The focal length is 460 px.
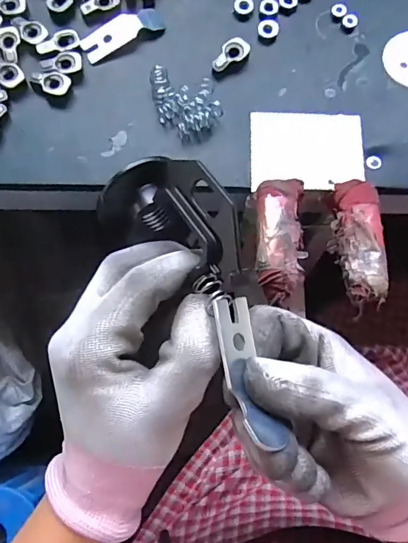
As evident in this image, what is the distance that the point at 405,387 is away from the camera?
434 millimetres

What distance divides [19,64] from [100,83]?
57 millimetres

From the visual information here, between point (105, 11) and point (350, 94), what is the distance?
184 mm

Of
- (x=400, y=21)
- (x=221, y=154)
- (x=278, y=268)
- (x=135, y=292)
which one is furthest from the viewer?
(x=400, y=21)

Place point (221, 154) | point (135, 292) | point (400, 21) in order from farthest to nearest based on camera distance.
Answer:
point (400, 21) → point (221, 154) → point (135, 292)

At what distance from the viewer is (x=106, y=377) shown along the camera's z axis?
7.41 inches

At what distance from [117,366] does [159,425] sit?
0.03m

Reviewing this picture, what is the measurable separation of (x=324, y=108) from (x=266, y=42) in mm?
66

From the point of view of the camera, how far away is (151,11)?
340mm

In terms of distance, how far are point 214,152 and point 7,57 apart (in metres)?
0.16

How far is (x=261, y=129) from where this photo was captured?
317 millimetres

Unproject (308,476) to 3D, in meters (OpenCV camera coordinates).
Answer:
(0.042, 0.083, 0.181)

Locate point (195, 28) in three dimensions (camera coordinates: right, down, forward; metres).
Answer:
(-0.007, -0.175, 0.344)

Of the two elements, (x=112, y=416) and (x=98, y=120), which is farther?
(x=98, y=120)

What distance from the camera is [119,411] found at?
19.0cm

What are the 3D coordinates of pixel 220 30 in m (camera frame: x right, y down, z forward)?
(0.011, -0.174, 0.345)

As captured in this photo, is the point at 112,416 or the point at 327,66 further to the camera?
the point at 327,66

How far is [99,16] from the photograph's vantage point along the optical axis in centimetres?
33.8

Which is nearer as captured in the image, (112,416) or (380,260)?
(112,416)

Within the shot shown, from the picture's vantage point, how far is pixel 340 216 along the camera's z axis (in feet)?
0.92

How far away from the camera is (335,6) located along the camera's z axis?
1.151 ft

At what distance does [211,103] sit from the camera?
31.5cm

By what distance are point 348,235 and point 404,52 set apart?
6.37 inches
